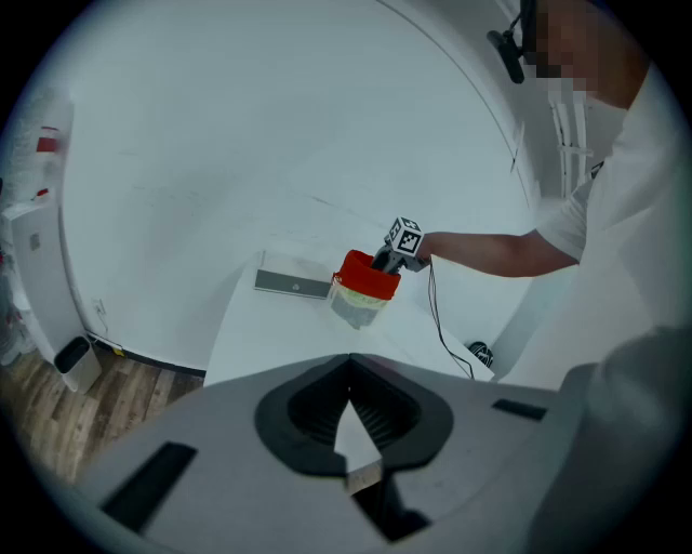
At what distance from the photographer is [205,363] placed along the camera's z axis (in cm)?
60.7

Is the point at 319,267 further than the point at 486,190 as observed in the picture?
No

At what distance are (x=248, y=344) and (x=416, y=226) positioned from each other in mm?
481

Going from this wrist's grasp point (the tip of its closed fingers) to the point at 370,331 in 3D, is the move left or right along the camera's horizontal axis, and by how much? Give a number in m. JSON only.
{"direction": "right", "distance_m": 0.062}

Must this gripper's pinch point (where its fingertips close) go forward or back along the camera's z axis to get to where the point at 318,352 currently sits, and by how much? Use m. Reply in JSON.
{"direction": "forward", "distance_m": 0.223}

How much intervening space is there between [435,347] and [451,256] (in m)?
0.34

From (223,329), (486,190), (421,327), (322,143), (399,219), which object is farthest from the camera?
(486,190)

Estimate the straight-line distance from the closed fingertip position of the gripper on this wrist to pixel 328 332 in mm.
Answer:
315

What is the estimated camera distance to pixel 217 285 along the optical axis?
509mm

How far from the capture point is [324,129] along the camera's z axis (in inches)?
16.61

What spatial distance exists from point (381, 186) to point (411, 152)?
0.21 metres

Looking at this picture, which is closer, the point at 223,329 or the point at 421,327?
the point at 223,329

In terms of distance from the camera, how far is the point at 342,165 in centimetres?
49.7

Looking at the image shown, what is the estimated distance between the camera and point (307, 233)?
561mm

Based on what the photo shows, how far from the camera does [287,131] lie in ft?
1.27

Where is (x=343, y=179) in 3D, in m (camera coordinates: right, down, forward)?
(-0.014, -0.343, 0.519)

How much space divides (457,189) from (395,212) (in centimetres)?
43.6

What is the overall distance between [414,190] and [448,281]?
25.49 inches

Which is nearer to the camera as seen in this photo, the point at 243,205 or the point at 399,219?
the point at 399,219

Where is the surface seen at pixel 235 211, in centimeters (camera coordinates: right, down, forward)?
(-35.8, -21.0, 44.0)

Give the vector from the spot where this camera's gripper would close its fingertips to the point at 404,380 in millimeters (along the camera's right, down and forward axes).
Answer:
(22, 0, -36)

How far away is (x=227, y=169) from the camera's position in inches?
14.78

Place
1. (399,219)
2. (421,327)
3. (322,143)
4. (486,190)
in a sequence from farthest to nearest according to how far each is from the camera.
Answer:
(486,190)
(421,327)
(322,143)
(399,219)

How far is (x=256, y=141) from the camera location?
0.37 metres

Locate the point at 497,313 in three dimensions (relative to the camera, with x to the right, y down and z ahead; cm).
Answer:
(196.8, 47.2, 165.5)

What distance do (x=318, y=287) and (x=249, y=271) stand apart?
24.5 centimetres

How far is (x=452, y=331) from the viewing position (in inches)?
51.81
